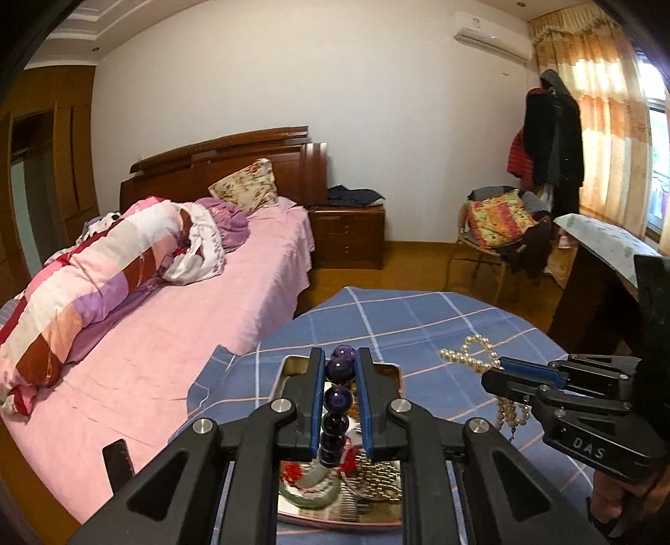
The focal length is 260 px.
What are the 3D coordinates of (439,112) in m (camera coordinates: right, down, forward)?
(0.836, -1.454, 1.635)

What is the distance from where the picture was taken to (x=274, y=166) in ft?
5.551

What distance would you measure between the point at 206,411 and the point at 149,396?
295 mm

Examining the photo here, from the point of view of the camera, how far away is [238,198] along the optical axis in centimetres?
155.2

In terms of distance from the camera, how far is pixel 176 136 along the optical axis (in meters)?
1.669

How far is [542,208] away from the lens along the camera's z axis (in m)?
1.135

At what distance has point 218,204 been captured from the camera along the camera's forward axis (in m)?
1.206

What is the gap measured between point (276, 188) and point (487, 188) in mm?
1501

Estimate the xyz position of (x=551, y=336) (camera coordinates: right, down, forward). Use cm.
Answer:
(124.7, 27.0, 110.7)

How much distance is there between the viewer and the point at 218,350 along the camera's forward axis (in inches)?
22.11

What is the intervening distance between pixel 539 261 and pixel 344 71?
6.308ft

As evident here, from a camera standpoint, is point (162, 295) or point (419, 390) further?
point (162, 295)

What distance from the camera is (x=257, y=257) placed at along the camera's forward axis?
1075mm

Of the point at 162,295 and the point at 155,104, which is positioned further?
the point at 155,104

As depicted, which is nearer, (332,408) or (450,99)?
(332,408)

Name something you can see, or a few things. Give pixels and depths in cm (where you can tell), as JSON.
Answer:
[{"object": "pearls", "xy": [469, 356]}, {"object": "nightstand", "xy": [348, 235], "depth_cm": 179.6}, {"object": "open metal jewelry tin", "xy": [293, 365], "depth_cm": 32.8}, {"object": "dark purple bead bracelet", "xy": [337, 398]}, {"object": "pink bed", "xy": [168, 344], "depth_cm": 58.0}]

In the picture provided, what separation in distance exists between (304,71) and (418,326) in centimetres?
210.4

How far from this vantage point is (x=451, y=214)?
6.898ft
